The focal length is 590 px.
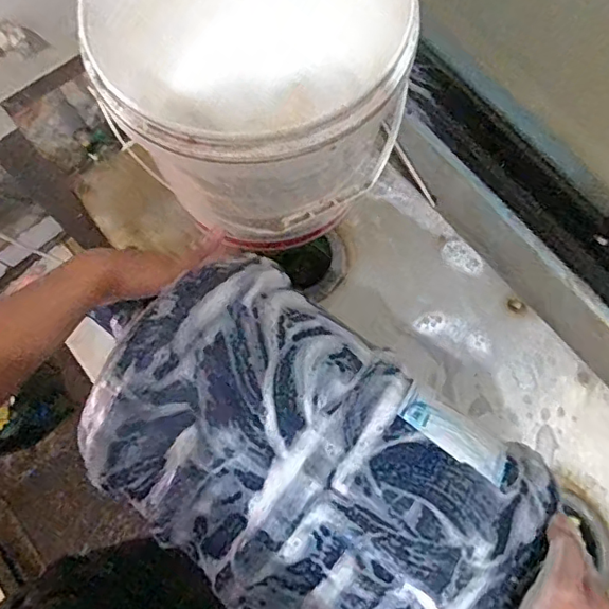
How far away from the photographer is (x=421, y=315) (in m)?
0.75

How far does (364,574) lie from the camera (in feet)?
1.45

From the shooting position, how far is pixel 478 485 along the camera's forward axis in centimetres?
47.3

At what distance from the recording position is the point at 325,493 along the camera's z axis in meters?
0.45

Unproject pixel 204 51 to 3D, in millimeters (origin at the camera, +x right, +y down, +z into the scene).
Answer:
(-123, -312, 698)

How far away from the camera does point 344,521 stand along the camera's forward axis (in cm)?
45.0

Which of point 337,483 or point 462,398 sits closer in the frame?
point 337,483

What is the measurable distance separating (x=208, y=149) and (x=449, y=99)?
1.458 ft

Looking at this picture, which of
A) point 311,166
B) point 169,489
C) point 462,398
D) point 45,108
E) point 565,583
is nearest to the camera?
point 565,583

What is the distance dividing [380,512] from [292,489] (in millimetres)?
67

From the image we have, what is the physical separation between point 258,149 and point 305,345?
0.17m

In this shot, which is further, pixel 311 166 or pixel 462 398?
pixel 462 398

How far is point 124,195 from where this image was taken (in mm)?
785

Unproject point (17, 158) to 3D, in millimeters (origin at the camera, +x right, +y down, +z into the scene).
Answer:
(-591, -301, 1183)

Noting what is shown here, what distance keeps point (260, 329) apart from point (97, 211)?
41.2 centimetres

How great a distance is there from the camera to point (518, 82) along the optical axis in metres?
0.74

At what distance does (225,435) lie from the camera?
463 millimetres

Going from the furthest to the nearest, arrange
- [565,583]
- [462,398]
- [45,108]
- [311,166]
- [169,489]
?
[45,108] → [462,398] → [311,166] → [169,489] → [565,583]

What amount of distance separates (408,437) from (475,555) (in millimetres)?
91

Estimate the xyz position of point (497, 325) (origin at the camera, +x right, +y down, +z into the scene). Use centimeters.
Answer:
(24.3, 2.5, 75.4)

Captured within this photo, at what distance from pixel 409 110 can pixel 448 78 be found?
2.72 inches

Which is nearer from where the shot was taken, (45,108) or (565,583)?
(565,583)

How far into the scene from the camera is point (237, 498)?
463 millimetres
